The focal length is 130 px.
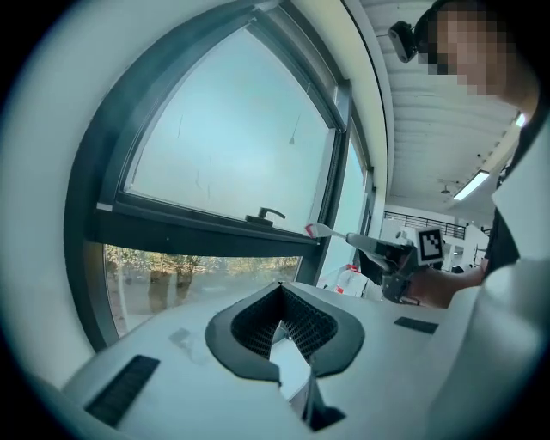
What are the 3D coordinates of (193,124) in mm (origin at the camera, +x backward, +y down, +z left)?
(-263, -252, 220)

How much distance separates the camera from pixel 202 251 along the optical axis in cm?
28.4

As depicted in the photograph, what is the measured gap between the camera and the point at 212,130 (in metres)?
0.302

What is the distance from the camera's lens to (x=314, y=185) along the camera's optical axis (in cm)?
73.0

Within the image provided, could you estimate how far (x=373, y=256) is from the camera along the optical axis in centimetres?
20.8

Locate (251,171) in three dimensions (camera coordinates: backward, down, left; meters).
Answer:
(-0.420, -0.163, 0.088)

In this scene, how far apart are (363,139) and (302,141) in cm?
164.1

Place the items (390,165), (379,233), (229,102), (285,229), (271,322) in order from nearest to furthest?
(271,322) < (229,102) < (285,229) < (390,165) < (379,233)

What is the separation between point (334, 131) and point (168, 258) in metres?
1.076

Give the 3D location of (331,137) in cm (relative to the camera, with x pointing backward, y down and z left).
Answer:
(-74.5, -55.0, -35.8)

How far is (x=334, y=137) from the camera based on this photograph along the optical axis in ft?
2.429

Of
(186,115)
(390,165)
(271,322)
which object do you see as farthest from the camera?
(390,165)

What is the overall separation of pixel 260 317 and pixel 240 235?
0.289 m

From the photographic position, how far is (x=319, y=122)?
0.671m

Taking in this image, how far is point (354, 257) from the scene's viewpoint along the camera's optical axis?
2.069 meters

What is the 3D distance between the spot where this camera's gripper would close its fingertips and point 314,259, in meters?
0.699

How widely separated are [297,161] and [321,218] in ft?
1.143

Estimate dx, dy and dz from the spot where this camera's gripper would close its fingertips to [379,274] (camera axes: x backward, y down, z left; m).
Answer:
(-0.097, 0.055, -0.193)

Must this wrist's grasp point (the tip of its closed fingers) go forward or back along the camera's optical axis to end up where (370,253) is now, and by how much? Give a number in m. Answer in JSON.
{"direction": "forward", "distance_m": 0.099}

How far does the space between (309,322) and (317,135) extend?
85.5cm

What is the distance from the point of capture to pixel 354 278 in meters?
1.318

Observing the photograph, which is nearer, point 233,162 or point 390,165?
point 233,162

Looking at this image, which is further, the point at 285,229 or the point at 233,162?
the point at 285,229

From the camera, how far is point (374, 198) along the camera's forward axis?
2.813 m

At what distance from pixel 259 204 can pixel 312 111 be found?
2.089 ft

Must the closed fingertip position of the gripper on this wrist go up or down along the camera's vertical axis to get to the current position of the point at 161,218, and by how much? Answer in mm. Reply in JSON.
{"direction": "up", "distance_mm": 55}

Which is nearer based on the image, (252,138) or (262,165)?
(252,138)
